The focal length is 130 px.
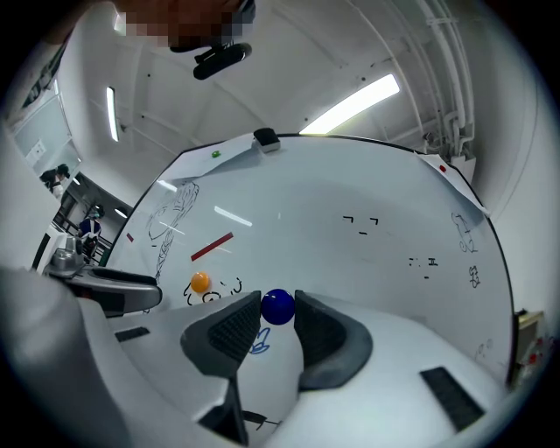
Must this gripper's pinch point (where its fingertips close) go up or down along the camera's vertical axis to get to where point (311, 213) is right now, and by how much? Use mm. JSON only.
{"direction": "up", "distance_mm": 71}

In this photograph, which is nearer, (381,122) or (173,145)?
(381,122)

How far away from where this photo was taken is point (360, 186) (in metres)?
0.233

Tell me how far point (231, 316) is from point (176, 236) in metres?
0.234

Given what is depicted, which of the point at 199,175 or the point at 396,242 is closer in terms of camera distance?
the point at 396,242

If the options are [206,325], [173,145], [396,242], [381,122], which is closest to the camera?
[206,325]

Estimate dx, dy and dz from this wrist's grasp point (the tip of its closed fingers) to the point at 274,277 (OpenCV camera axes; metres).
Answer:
(0.000, 0.015, 0.057)

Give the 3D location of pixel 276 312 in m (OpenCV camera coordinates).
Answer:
(-0.002, 0.073, 0.099)

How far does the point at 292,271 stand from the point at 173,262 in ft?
0.663

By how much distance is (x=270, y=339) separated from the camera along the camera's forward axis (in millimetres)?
124

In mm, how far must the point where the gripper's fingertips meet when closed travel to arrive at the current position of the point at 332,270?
92

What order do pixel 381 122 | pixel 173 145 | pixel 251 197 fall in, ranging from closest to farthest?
pixel 251 197, pixel 381 122, pixel 173 145

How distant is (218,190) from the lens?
273 millimetres

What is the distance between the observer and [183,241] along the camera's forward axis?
8.25 inches

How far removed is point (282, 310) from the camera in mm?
99

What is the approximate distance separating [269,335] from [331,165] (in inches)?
12.99

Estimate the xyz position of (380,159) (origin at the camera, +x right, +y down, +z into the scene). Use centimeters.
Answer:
(26.7, -17.5, 28.1)

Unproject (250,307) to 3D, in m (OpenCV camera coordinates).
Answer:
(-0.021, 0.059, 0.085)

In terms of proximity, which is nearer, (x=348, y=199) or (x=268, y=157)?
(x=348, y=199)

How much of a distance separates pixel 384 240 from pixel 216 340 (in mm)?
229

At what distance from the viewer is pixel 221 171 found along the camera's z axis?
0.316 meters

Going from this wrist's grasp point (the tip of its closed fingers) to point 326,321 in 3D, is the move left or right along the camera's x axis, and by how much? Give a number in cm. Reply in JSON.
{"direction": "right", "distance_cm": 3.3}

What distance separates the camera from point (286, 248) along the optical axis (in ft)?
0.602

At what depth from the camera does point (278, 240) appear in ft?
0.631

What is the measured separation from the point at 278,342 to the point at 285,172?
0.294 meters

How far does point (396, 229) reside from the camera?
0.176m
